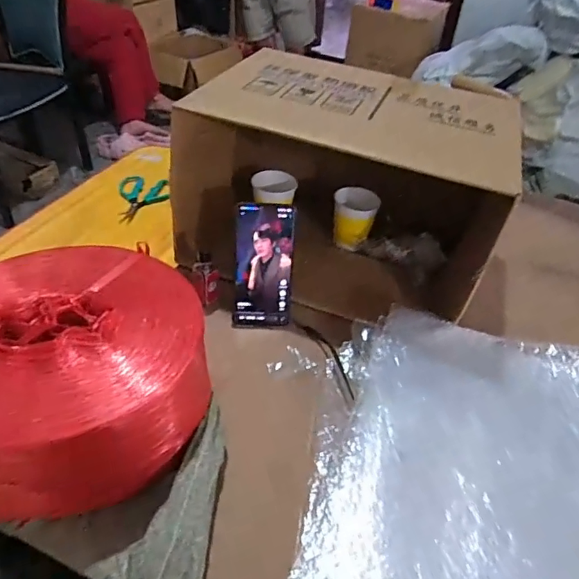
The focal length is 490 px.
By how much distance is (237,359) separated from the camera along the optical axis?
24.63 inches

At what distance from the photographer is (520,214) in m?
0.869

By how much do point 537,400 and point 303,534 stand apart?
32.9 centimetres

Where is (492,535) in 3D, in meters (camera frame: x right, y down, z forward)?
(0.190, 0.231, 0.460)

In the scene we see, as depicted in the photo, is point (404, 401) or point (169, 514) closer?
point (169, 514)

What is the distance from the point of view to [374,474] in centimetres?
48.9

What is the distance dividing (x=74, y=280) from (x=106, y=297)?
49mm

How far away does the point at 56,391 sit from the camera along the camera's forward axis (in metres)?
0.427

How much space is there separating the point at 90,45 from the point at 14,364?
2.482m

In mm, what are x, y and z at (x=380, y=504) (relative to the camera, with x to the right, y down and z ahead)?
(87, 205, 468)

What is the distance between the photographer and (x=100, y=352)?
1.470 ft

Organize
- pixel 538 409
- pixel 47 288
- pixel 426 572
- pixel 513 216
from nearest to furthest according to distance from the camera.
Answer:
pixel 426 572, pixel 47 288, pixel 538 409, pixel 513 216

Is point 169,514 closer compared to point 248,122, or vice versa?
point 169,514

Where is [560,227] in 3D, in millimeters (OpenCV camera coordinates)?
(494, -113, 892)

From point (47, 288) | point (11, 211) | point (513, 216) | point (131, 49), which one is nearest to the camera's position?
point (47, 288)

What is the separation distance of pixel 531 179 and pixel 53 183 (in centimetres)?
216.3

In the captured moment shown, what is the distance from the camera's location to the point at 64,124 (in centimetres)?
239.5

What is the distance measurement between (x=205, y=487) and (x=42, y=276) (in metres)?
0.279

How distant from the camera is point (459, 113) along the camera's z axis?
25.55 inches

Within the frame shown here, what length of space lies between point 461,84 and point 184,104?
109.2cm

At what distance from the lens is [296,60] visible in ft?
2.512

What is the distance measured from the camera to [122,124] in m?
2.609

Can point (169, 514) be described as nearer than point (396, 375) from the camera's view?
Yes
